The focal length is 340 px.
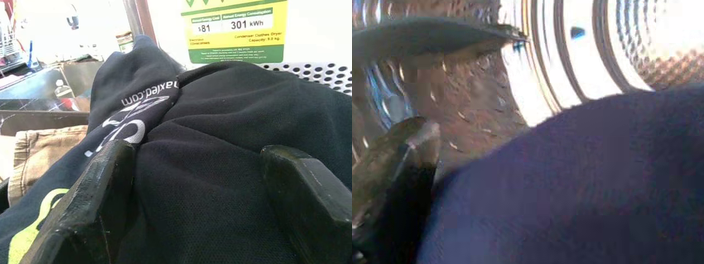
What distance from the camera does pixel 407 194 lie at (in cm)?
6.7

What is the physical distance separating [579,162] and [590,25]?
0.470 metres

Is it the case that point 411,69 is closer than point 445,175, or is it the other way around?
point 445,175

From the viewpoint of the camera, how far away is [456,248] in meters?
0.063

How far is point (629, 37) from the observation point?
49.8 cm

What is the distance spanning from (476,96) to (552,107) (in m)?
0.120

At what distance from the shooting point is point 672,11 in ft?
1.549

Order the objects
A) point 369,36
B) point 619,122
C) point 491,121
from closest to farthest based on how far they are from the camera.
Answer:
point 619,122, point 369,36, point 491,121

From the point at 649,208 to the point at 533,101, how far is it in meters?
0.445

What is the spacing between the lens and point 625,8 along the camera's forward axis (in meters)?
0.485

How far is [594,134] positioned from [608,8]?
18.62 inches

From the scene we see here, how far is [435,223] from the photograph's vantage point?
69mm

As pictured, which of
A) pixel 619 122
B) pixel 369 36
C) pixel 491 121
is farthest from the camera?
pixel 491 121

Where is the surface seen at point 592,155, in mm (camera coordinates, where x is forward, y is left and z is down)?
(62, -12, 4)

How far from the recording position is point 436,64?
0.393 metres

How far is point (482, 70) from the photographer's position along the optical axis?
461 millimetres

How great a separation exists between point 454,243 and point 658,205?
0.037m

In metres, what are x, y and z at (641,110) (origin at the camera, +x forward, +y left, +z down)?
(0.063, -0.021, -0.004)

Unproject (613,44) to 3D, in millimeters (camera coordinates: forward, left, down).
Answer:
(503, -125, -130)

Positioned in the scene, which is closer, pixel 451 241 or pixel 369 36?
pixel 451 241

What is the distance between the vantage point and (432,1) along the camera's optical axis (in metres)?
0.379

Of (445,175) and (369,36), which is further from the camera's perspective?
(369,36)

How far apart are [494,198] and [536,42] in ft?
1.491
